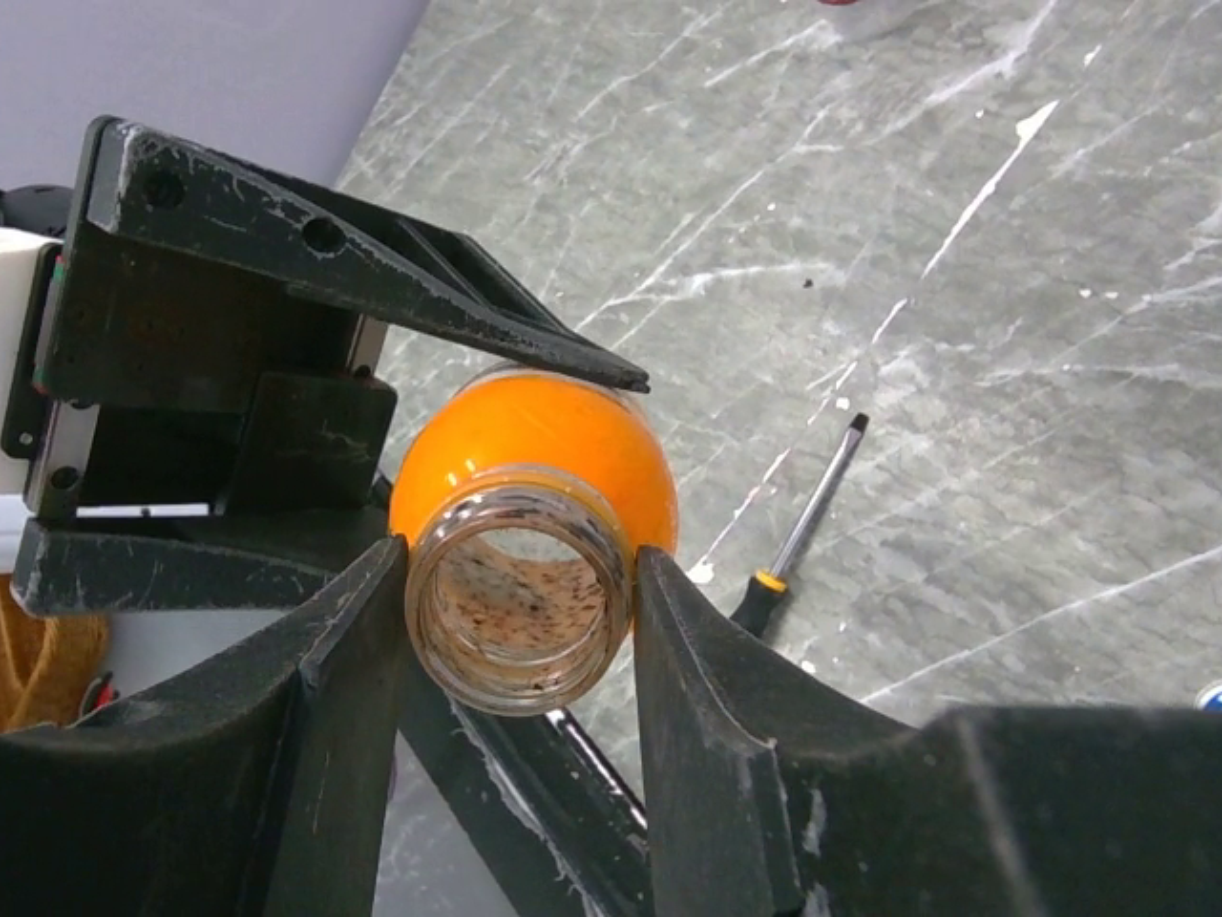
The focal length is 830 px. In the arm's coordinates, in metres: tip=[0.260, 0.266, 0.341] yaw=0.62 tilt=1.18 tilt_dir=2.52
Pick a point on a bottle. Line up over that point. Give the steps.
Bottle: pixel (531, 501)
Spot straight below the gripper: (536, 559)
Gap right in the image ≈ 0.006 m
Gap up in the image ≈ 0.009 m
Image right, in the arm's axes = (cos(yaw), sin(yaw)) = (cos(0.62), sin(0.62)) = (0.814, 0.581)
Image up, in the arm's axes = (-sin(yaw), cos(yaw)) = (-0.581, 0.814)
Move = gap right · image right + gap up · image up = 0.006 · (0.814, 0.581) + 0.009 · (-0.581, 0.814) = (0.000, 0.011) m
Target = tip + move = (0.260, 0.266) + (0.000, 0.011) = (0.260, 0.277) m
Distance to move = √(0.000² + 0.011²) = 0.011 m
Lined up already (within 0.02 m)? 0.011 < 0.02, so yes
